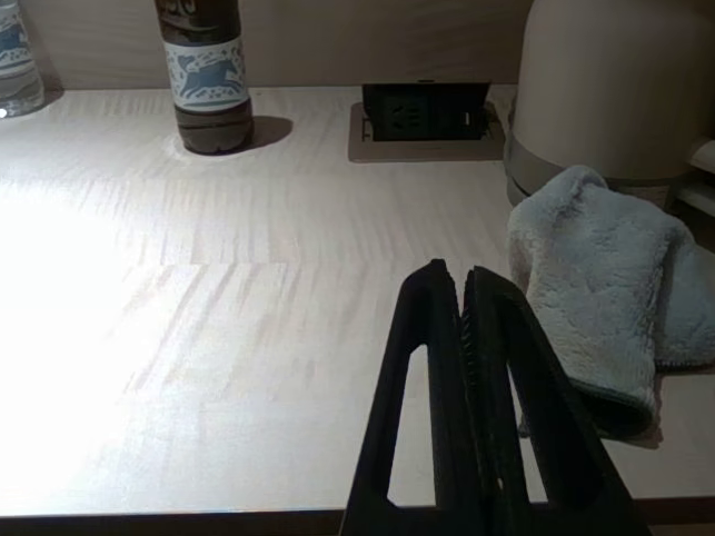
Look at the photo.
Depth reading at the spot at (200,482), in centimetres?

Roughly 33.3 cm.

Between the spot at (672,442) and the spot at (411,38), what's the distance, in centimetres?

Roughly 50.2 cm.

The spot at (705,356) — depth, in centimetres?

Roughly 37.4 cm.

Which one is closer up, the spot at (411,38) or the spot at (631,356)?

The spot at (631,356).

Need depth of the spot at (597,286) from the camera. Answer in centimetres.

Roughly 36.6 cm.

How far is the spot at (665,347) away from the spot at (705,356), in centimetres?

Roughly 2.6 cm.

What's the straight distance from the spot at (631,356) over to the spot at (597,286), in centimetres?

Roughly 4.1 cm.

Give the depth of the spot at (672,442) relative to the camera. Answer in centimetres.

Roughly 34.0 cm.

